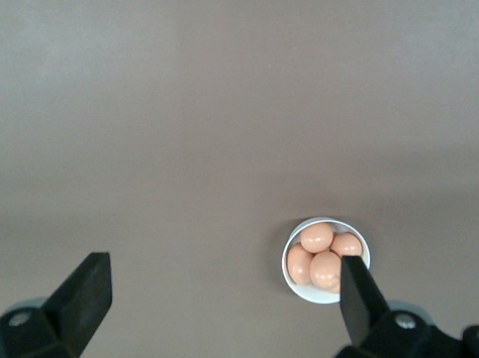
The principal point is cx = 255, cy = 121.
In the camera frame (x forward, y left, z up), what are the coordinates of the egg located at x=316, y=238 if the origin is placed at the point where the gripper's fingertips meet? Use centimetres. (34.9, -9.2, -9.4)
